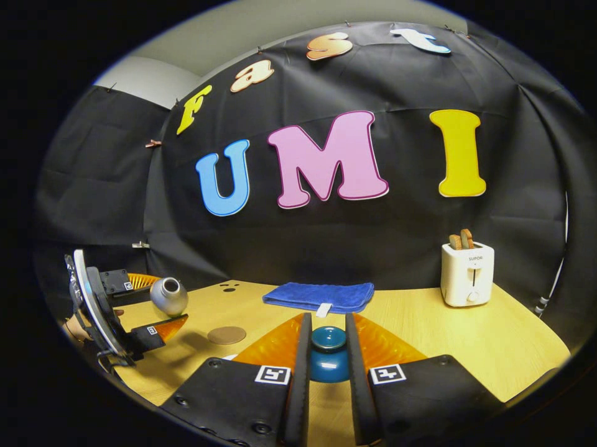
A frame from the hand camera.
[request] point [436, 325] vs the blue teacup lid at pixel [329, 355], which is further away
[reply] Point [436, 325]
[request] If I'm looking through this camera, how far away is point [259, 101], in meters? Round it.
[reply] 0.72 m
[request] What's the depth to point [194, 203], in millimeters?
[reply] 927 mm
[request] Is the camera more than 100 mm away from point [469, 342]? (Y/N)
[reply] Y
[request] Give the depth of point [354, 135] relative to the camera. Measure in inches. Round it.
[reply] 22 in
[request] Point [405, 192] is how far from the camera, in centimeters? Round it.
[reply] 52 cm
